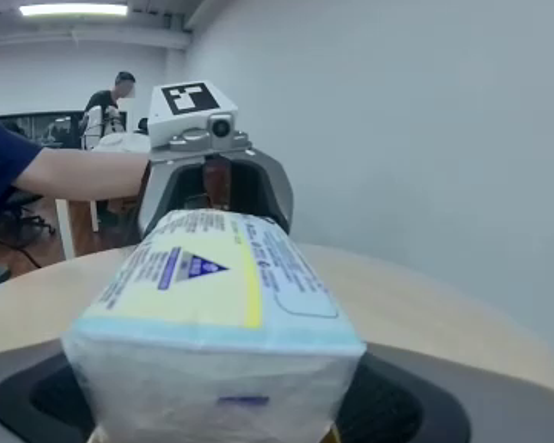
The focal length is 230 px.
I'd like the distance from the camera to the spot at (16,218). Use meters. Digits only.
1.46
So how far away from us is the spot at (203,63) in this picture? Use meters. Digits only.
2.45
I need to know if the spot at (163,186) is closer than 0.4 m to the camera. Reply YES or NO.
YES
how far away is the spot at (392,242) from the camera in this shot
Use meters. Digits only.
1.01
